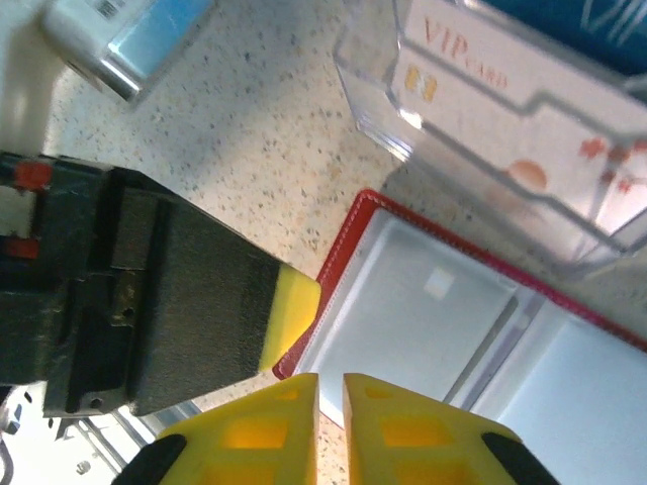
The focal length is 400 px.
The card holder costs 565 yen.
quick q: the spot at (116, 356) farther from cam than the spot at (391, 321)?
nope
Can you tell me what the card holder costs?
565 yen
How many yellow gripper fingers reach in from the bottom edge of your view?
Two yellow fingers reach in from the bottom edge.
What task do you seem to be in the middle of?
Probably putting cards into a card holder
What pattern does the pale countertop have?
It is covered in small, dark and brownish speckles.
